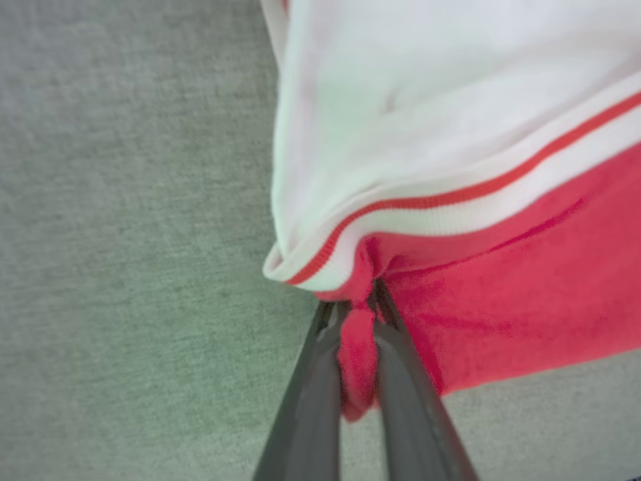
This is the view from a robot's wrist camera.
- Is the separation between the spot at pixel (9, 410) and the camera under 4.9cm?
A: No
B: Yes
- A: No
- Guess how far the white sleeve located at (440, 101) is from the lens.
A: 8cm
B: 16cm
- A: 8cm
- If I'm looking through this camera, how far away is the spot at pixel (97, 243)?
A: 10cm
B: 16cm
- A: 10cm
- At what distance from the camera does the spot at pixel (22, 37) appear?
A: 5cm
B: 9cm
C: 16cm
D: 27cm
- B: 9cm
- Need the camera-distance difference: the spot at pixel (485, 427) minus the spot at pixel (205, 179).
A: 5cm
B: 2cm
C: 9cm
D: 3cm
- D: 3cm
- The white sleeve located at (440, 101) from the spot at pixel (485, 427), distance?
A: 42cm
B: 13cm
C: 19cm
D: 28cm
- B: 13cm
